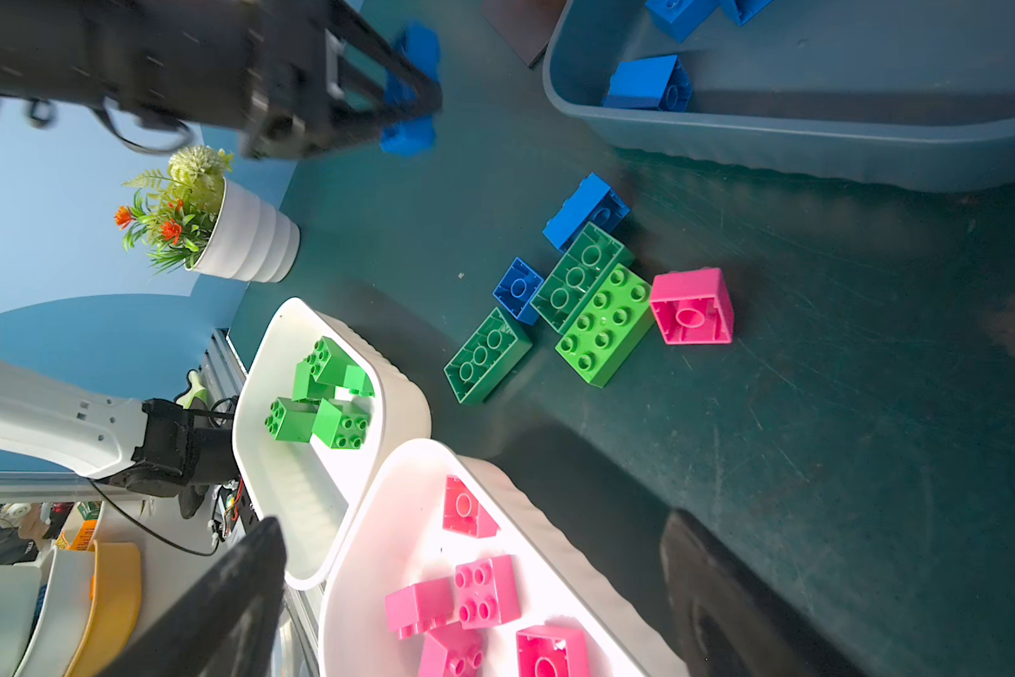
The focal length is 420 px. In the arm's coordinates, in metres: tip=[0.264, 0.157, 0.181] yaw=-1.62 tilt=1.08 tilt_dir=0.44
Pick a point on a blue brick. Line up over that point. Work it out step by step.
Blue brick: pixel (593, 205)
Spot straight below the gripper: (683, 514)
Gap right in the image ≈ -0.011 m
Gap up in the image ≈ 0.163 m
Image right, in the arm's axes = (cos(yaw), sin(yaw)) = (cos(-1.62), sin(-1.62)) = (-0.049, -0.999)
Image up, in the arm's axes = (-sin(yaw), cos(yaw)) = (0.999, -0.049)
Move = gap right · image right + gap up · image up = -0.011 · (-0.049, -0.999) + 0.163 · (0.999, -0.049) = (0.163, 0.003) m
Target = tip + move = (0.264, 0.157) + (0.163, 0.003) = (0.427, 0.160) m
Distance to move = √(0.163² + 0.003²) = 0.163 m
Already lined up (within 0.02 m)? 0.163 ≥ 0.02, so no
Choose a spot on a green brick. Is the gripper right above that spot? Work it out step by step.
Green brick: pixel (614, 320)
Spot straight below the gripper: (683, 514)
Gap right in the image ≈ -0.013 m
Gap up in the image ≈ 0.095 m
Image right, in the arm's axes = (cos(yaw), sin(yaw)) = (cos(-1.62), sin(-1.62)) = (-0.049, -0.999)
Image up, in the arm's axes = (-sin(yaw), cos(yaw)) = (0.999, -0.049)
Move = gap right · image right + gap up · image up = -0.013 · (-0.049, -0.999) + 0.095 · (0.999, -0.049) = (0.096, 0.008) m
Target = tip + move = (0.264, 0.157) + (0.096, 0.008) = (0.360, 0.165) m
Distance to move = √(0.096² + 0.008²) = 0.096 m
Lined up (within 0.02 m)? 0.096 ≥ 0.02, so no
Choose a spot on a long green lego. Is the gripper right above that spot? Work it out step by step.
Long green lego: pixel (597, 252)
Spot straight below the gripper: (683, 514)
Gap right in the image ≈ -0.018 m
Gap up in the image ≈ 0.140 m
Image right, in the arm's axes = (cos(yaw), sin(yaw)) = (cos(-1.62), sin(-1.62)) = (-0.049, -0.999)
Image up, in the arm's axes = (-sin(yaw), cos(yaw)) = (0.999, -0.049)
Move = gap right · image right + gap up · image up = -0.018 · (-0.049, -0.999) + 0.140 · (0.999, -0.049) = (0.141, 0.011) m
Target = tip + move = (0.264, 0.157) + (0.141, 0.011) = (0.405, 0.168) m
Distance to move = √(0.141² + 0.011²) = 0.141 m
Lined up (within 0.02 m)? 0.141 ≥ 0.02, so no
